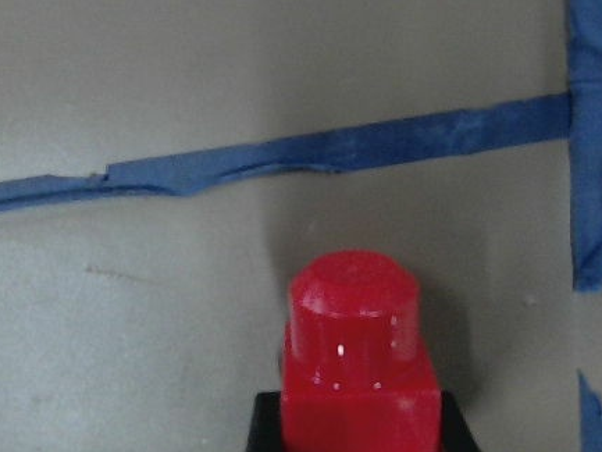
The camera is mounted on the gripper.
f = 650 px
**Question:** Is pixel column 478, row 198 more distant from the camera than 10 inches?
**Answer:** No

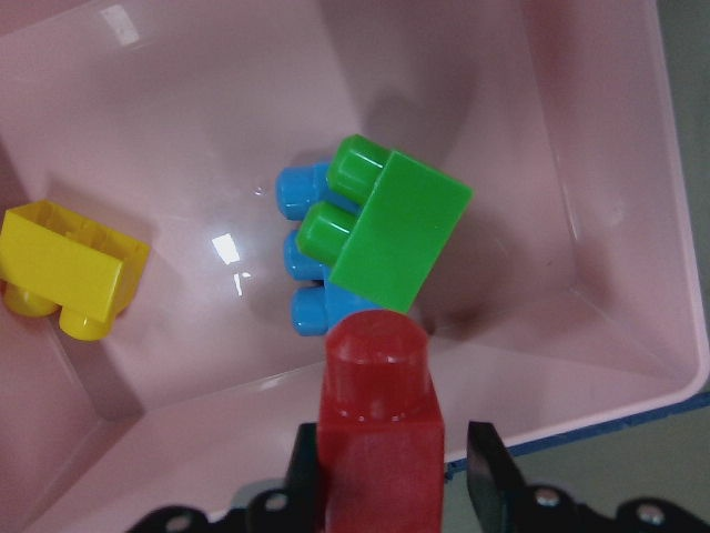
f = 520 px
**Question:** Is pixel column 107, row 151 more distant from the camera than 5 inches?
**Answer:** Yes

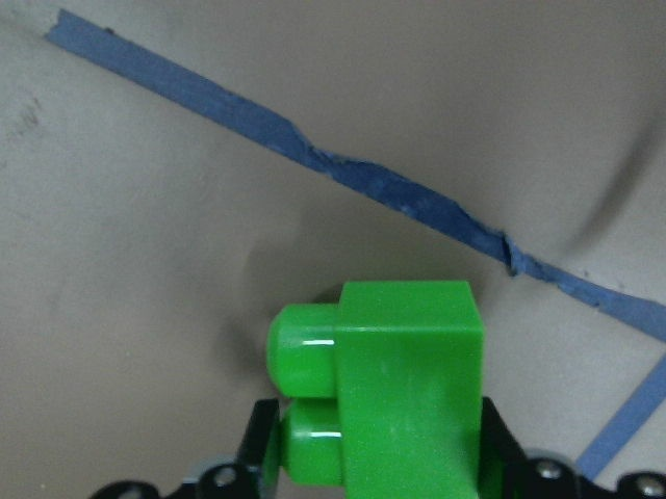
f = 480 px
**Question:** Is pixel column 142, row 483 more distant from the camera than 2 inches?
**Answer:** Yes

